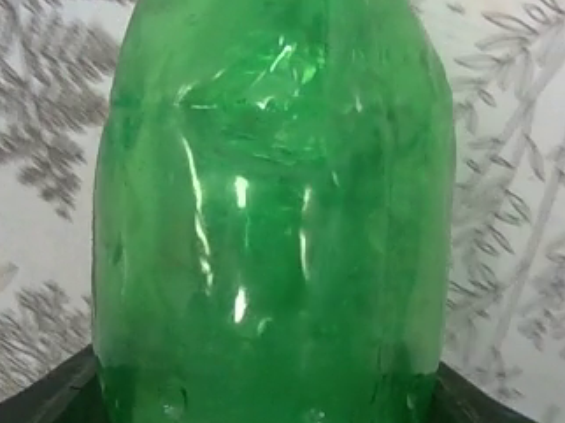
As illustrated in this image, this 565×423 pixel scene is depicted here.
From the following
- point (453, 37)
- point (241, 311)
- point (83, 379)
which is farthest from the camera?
point (453, 37)

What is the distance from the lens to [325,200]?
8.8 centimetres

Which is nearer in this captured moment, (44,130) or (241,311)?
(241,311)

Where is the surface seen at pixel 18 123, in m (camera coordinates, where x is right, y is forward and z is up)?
(-0.056, 0.147, 0.019)

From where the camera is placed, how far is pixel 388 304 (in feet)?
0.307

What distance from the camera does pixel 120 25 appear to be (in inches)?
5.59

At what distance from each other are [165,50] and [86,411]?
5.9cm

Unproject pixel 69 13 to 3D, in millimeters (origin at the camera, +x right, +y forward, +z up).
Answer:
(-43, 142, 40)

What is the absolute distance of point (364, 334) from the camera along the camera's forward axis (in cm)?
9.1

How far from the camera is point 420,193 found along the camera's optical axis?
0.098 meters

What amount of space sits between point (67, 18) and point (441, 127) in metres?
0.082

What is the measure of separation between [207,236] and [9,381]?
0.097m

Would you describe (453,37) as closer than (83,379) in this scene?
No

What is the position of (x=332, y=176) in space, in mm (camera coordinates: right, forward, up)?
(6, 88, 4)

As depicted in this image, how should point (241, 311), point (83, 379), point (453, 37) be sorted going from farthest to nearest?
1. point (453, 37)
2. point (83, 379)
3. point (241, 311)

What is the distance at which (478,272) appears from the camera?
0.478ft

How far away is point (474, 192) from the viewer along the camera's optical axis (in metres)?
0.143

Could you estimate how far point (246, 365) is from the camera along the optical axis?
0.087 meters

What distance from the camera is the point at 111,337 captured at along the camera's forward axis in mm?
96

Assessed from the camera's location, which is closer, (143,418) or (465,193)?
(143,418)

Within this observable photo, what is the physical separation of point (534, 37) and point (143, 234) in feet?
0.292

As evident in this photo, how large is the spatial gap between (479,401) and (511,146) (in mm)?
58
